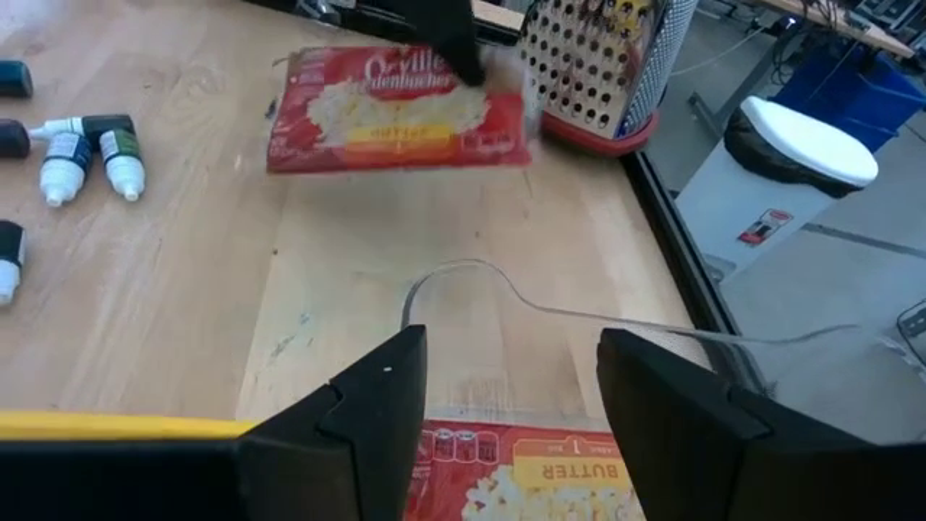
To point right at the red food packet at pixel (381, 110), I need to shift 6.1 cm left and 4.4 cm up.
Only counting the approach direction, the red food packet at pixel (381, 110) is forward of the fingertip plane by 19.7 cm.
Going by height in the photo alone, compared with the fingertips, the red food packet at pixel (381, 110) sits higher.
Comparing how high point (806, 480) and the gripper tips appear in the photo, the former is lower.
